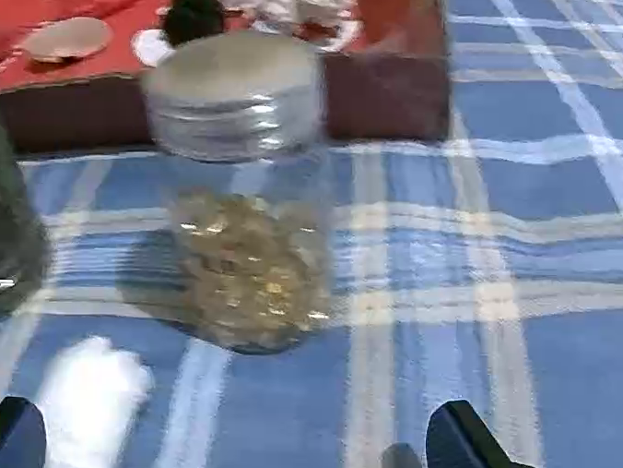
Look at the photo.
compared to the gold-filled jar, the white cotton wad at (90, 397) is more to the left in this shot.
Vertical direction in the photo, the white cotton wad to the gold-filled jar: up.
